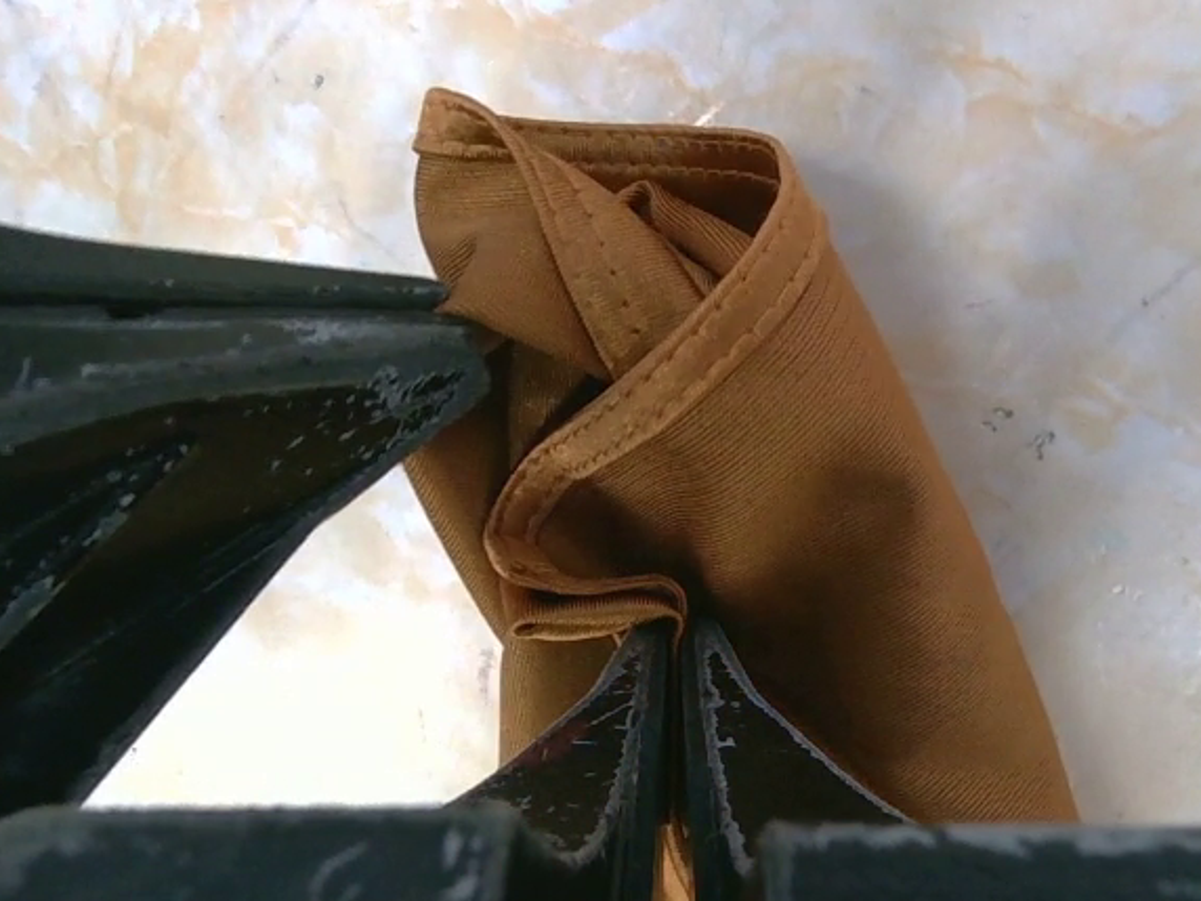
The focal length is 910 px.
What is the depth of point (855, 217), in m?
0.134
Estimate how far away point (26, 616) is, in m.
0.078
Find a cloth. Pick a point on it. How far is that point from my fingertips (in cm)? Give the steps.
Where the fingertips would meet: at (679, 635), depth ≈ 14.9 cm
Cloth: at (687, 467), depth ≈ 12.0 cm
Forward = object depth - fingertip depth = 12.0 - 14.9 = -2.9 cm
Right of the fingertips ≈ 0.2 cm
Down from the fingertips ≈ -2.6 cm
Total distance = sqrt(forward^2 + right^2 + down^2) = sqrt((-2.9)^2 + 0.2^2 + (-2.6)^2) = 3.9 cm
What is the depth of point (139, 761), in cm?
22.5
